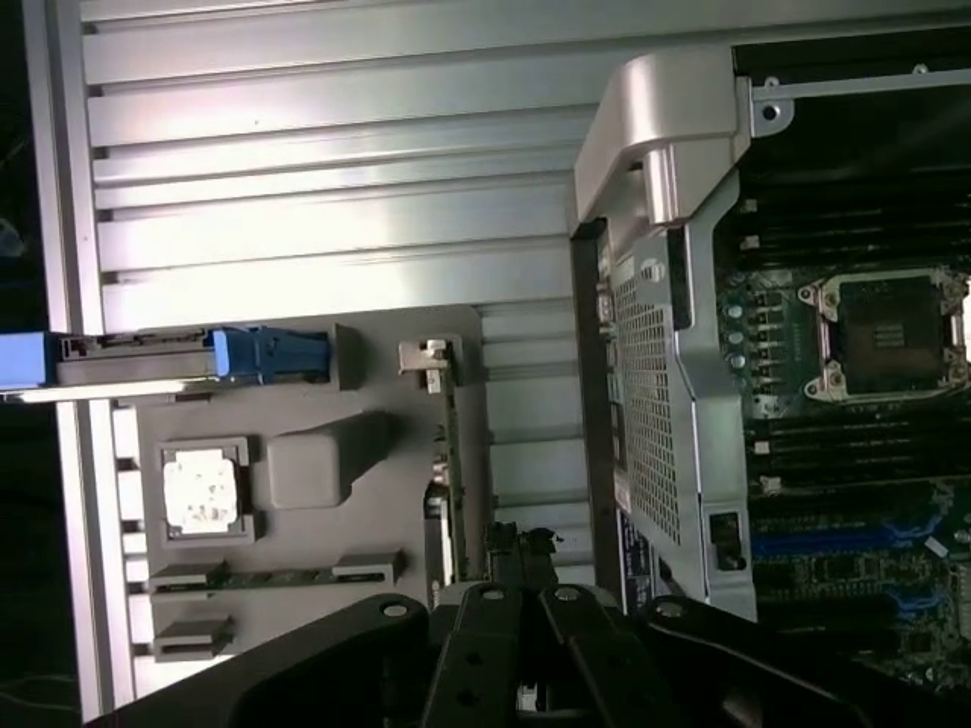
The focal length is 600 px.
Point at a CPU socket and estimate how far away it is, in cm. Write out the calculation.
Pixel: (891, 325)
Opposite edges: (882, 271), (890, 400)
Span in the image = √((890 - 882)² + (400 - 271)²) = 129 px
Physical span ≈ 7.6 cm
Distance = focal length · physical span / span in the image = 600 · 7.6 / 129 = 35.3 cm
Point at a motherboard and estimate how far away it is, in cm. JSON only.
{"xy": [844, 276], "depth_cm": 34.7}
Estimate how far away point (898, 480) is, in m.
0.347
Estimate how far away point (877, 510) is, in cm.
34.7
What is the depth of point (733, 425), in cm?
20.2
